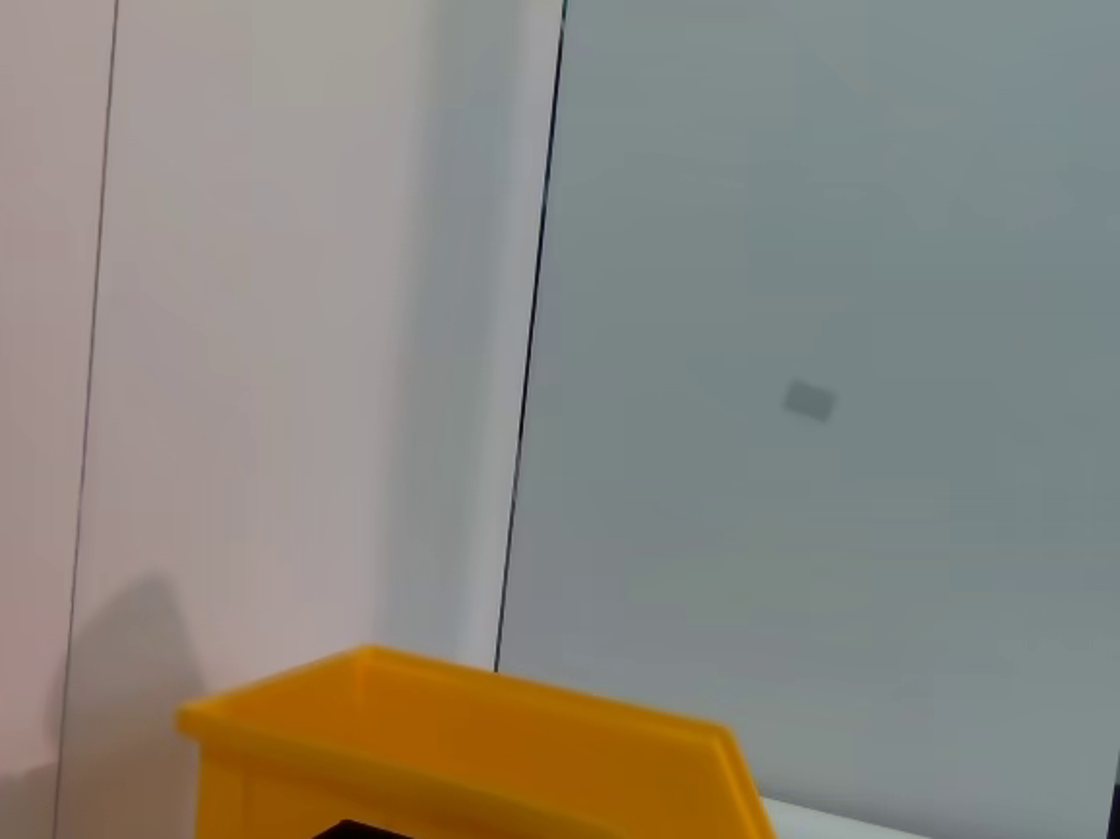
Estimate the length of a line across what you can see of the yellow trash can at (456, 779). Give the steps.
Actual span ≈ 22.3 cm
Edge pixels: (198, 779), (752, 779)
Span in the image = 752 - 198 = 554 px
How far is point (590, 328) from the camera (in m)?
0.814
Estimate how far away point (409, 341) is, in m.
0.702
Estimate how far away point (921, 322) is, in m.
0.735
